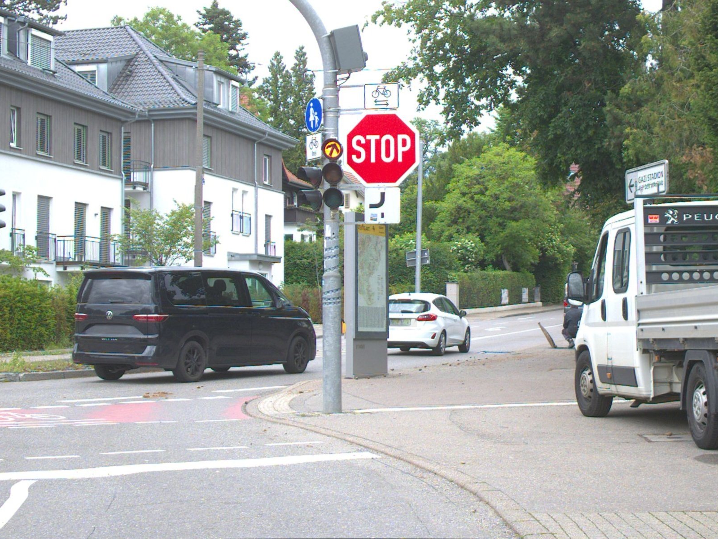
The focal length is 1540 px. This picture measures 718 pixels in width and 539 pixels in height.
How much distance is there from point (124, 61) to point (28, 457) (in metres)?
59.2

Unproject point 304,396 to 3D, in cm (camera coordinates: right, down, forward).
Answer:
(-74, 171, 2076)

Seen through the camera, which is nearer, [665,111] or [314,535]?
[314,535]

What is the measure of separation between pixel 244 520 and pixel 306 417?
7980mm

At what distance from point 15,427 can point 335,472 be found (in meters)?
5.22

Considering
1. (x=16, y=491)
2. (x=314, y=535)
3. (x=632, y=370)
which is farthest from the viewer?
(x=632, y=370)

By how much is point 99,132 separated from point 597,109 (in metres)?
35.3

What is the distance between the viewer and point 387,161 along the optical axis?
18.0 metres

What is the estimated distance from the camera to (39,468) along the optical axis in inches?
479

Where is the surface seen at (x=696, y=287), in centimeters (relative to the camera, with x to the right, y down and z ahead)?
(319, 17, 1455)

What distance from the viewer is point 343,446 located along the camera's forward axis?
14020mm

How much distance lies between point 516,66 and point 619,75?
1.94 m

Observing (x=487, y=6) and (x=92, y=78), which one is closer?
(x=487, y=6)

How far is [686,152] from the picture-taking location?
2299 centimetres

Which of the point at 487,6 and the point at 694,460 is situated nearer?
the point at 694,460

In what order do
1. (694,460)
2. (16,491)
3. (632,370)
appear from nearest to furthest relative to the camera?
1. (16,491)
2. (694,460)
3. (632,370)

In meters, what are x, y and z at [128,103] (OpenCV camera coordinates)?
(-9.17, -6.58, 61.14)

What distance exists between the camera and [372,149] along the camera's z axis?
1804 centimetres

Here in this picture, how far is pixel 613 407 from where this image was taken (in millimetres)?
16434

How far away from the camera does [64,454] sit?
525 inches

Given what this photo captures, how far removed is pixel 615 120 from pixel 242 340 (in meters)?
7.99

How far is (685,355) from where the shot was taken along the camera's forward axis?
551 inches

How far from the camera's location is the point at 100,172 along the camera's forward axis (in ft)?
196
